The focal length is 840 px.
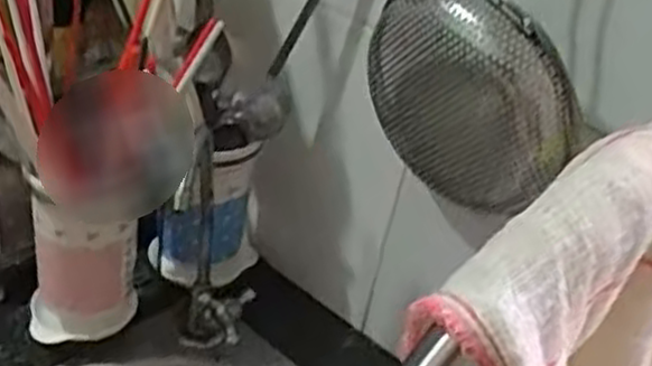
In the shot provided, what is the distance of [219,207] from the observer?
2.165 feet

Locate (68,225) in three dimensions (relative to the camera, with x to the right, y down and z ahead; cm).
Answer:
(-17.9, 2.9, 57.2)

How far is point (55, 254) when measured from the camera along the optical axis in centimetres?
58.7

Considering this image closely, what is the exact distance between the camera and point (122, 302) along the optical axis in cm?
62.3

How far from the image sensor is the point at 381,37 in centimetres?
57.0

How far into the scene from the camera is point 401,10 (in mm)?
554

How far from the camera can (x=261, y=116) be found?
66.7 centimetres

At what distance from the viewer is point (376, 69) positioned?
0.584 meters

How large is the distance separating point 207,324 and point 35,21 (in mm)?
273

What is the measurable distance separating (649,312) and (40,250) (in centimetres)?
44.3

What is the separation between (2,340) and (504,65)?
16.70 inches

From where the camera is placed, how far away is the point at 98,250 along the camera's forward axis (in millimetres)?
590

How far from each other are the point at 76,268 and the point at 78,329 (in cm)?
5.9

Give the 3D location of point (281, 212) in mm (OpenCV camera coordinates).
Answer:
(-45, 29, 838)

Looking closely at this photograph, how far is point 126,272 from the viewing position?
2.009ft

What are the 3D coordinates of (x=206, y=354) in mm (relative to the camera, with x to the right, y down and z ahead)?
(-96, 138, 668)
